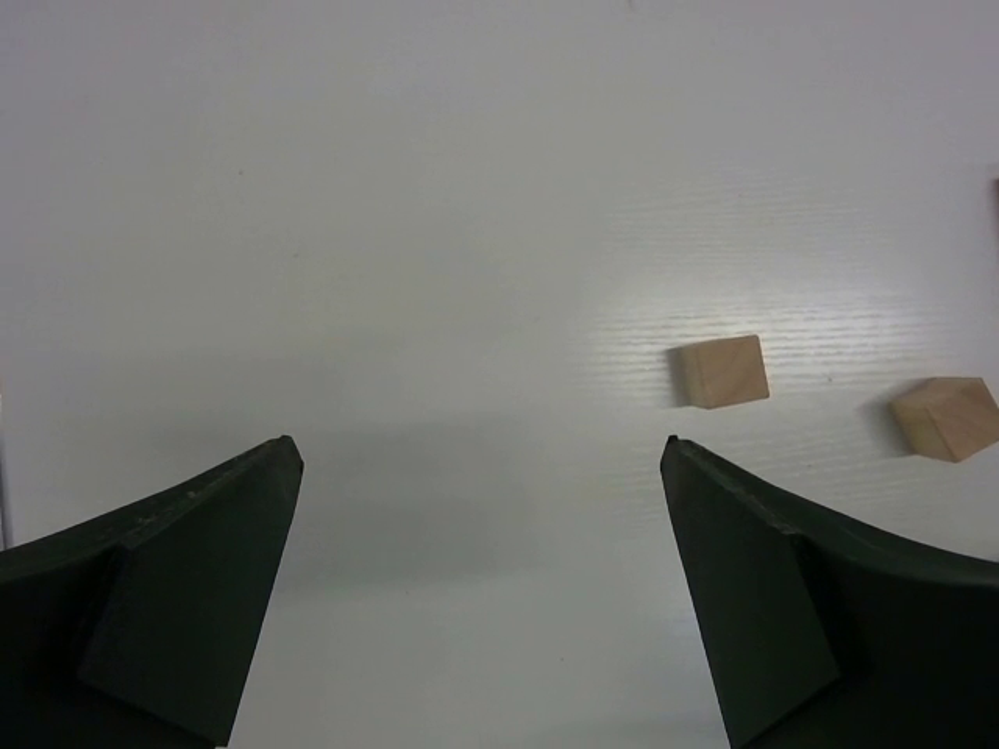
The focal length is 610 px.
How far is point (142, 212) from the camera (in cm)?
30.7
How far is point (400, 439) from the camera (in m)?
0.31
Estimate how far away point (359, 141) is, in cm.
30.6
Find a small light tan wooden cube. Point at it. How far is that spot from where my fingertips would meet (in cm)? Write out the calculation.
Where the fingertips would meet: pixel (477, 451), depth: about 14.9 cm
Small light tan wooden cube: pixel (948, 417), depth: about 27.5 cm
Forward = object depth - fingertip depth = 27.5 - 14.9 = 12.6 cm
Right of the fingertips: about 20.8 cm
Down from the fingertips: about 0.1 cm
Distance = sqrt(forward^2 + right^2 + down^2) = sqrt(12.6^2 + 20.8^2 + 0.1^2) = 24.3 cm
